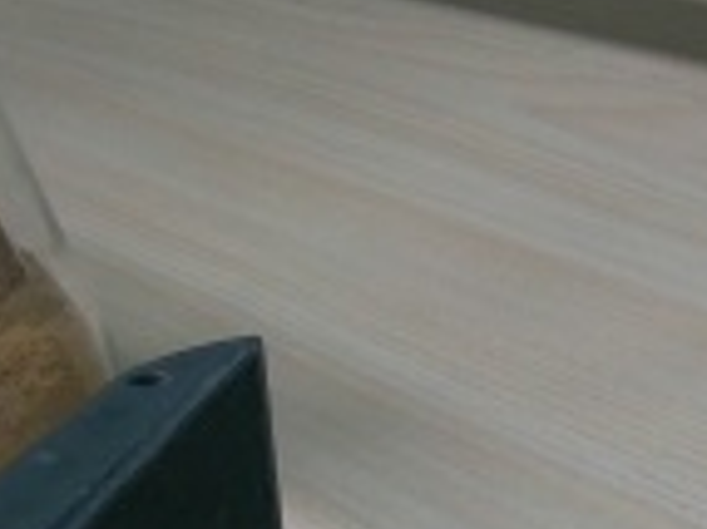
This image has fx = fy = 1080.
### I need to know if the spot at [457, 17] is closer than 800 millimetres to the camera. Format: JSON
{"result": true}

### I need to know if the spot at [150, 140] is closer than 900 millimetres to the camera. Format: JSON
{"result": true}

### I need to know if the spot at [165, 111] is closer than 920 millimetres to the camera. Format: JSON
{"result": true}

